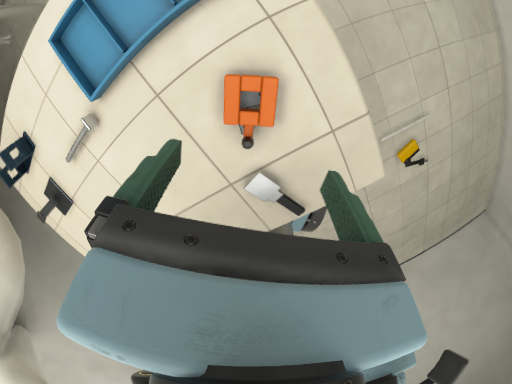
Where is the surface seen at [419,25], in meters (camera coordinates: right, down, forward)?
(0.957, -0.975, 0.657)

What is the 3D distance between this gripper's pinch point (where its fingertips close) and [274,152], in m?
0.192

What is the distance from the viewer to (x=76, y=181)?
362mm

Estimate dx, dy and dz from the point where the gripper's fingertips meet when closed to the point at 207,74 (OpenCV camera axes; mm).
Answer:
(-69, -148, 106)

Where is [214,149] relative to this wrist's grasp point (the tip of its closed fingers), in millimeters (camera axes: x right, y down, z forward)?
(-68, -50, 179)

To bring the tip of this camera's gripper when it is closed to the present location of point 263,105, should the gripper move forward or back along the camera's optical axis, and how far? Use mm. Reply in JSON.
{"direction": "forward", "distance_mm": 114}

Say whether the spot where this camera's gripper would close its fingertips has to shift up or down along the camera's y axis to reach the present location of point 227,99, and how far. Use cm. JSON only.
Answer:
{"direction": "up", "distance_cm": 10.5}

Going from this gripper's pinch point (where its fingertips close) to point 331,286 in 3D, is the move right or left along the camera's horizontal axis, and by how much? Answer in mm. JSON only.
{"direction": "right", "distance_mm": 23}

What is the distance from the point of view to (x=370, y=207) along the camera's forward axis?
1.487 m

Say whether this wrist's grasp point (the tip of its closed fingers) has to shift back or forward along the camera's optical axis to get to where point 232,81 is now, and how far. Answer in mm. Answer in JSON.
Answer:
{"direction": "forward", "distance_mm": 93}

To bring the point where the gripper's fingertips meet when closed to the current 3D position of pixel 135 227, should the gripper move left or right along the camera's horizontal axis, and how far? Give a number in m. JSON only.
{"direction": "left", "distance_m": 0.037}

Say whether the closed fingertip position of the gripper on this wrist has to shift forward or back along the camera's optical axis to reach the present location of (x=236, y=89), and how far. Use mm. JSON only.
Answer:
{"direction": "forward", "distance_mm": 100}

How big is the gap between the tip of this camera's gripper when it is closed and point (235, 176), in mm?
215

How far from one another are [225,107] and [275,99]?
0.069 metres

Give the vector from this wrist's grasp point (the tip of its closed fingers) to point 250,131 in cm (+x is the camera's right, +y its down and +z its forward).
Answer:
(-0.8, -6.9, 14.2)

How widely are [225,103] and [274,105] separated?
67 mm

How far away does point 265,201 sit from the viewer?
38.0cm

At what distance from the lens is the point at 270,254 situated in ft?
0.200

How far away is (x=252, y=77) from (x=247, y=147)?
0.321 feet

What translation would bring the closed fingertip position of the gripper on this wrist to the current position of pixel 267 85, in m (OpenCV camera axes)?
(0.015, -0.121, 0.097)
